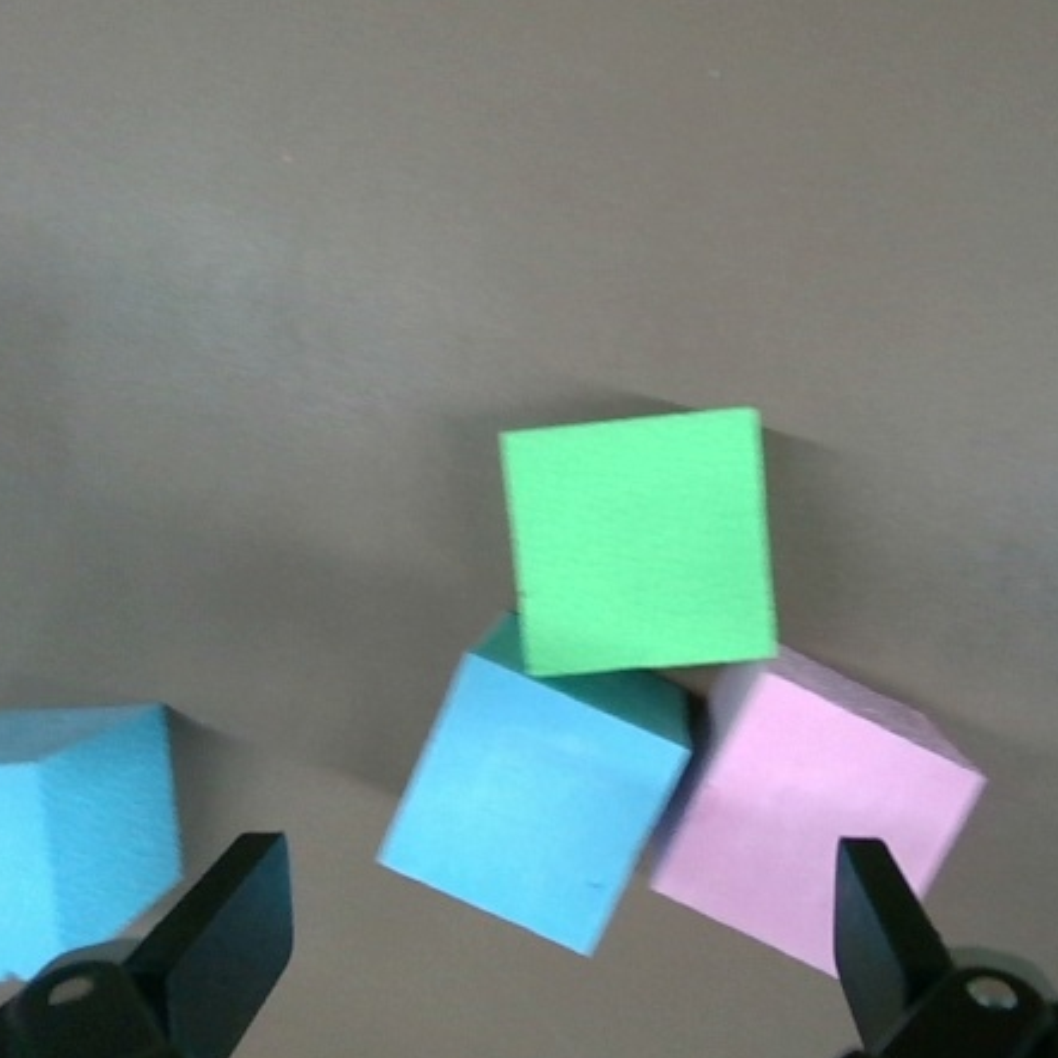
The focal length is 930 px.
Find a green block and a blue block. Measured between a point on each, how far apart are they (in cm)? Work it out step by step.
Green block: pixel (637, 537), depth ≈ 22.1 cm
Blue block: pixel (537, 798), depth ≈ 23.2 cm
Difference in the image plane ≈ 7.0 cm
Depth difference = 23.2 − 22.1 = 1.1 cm
Distance = √(difference in the image plane² + depth difference²) = √(7.0² + 1.1²) = 7.1 cm
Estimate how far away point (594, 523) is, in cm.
22.1
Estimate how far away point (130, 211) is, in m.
0.282
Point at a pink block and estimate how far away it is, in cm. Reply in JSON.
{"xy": [810, 807], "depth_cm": 22.9}
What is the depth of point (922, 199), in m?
0.267
